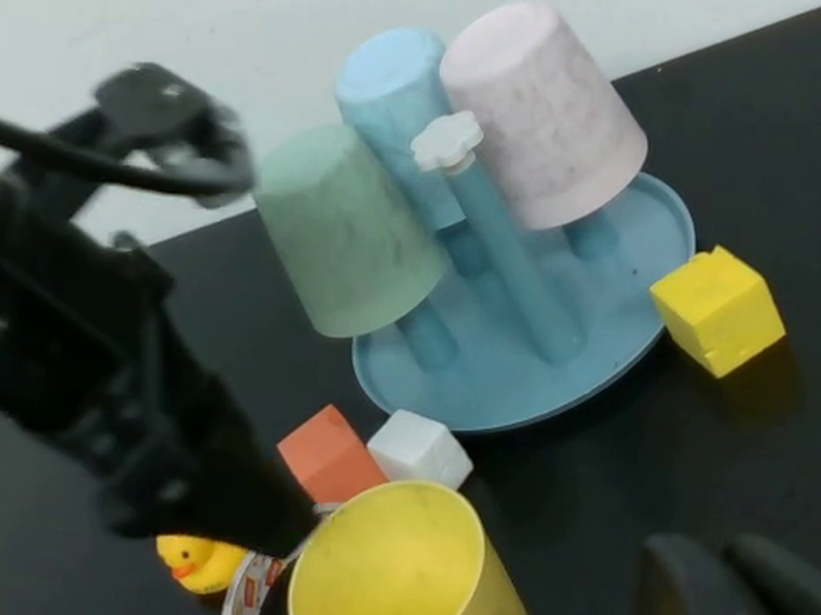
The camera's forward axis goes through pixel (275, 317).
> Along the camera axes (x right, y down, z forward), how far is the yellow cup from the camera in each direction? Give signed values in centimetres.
(4.6, 10.1, 38.0)
